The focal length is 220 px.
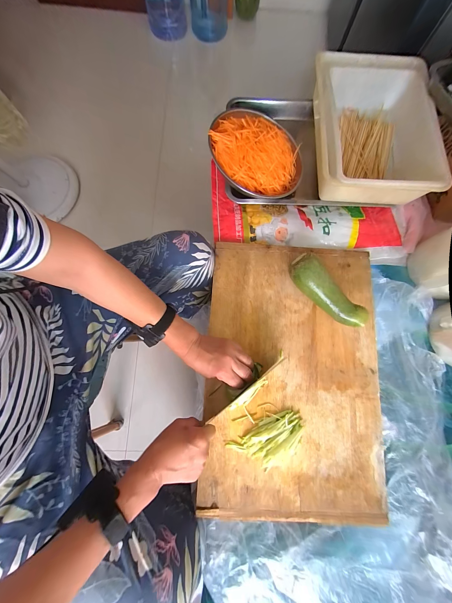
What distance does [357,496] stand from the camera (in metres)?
0.412

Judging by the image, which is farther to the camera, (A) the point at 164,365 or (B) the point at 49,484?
(A) the point at 164,365

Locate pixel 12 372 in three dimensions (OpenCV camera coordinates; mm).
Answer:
(-256, 85, 265)

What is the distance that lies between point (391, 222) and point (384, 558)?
2.334ft

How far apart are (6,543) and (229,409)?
344mm

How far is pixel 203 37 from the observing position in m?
1.329

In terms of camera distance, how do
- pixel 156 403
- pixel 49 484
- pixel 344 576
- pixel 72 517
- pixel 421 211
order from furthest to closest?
1. pixel 156 403
2. pixel 421 211
3. pixel 344 576
4. pixel 49 484
5. pixel 72 517

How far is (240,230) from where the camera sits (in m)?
0.544

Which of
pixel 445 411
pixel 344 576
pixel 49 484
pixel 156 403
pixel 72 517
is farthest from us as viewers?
pixel 156 403

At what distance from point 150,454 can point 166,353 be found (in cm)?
74.7

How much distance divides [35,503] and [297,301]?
1.790ft

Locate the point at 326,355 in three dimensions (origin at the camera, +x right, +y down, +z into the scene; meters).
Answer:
(0.219, 0.118, 0.468)

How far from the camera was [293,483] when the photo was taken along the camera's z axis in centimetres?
42.1

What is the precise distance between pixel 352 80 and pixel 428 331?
64.1 cm

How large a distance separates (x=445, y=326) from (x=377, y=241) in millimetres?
236

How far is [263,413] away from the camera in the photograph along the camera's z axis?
448 millimetres

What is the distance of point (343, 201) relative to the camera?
0.530 meters

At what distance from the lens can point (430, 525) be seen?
15.68 inches

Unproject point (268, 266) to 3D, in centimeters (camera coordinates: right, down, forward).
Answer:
(10.2, -8.2, 51.3)

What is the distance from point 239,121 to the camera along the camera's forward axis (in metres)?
0.528

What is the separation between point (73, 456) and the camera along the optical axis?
13.27 inches

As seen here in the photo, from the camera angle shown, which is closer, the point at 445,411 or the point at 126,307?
the point at 126,307

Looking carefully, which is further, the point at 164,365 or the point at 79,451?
the point at 164,365
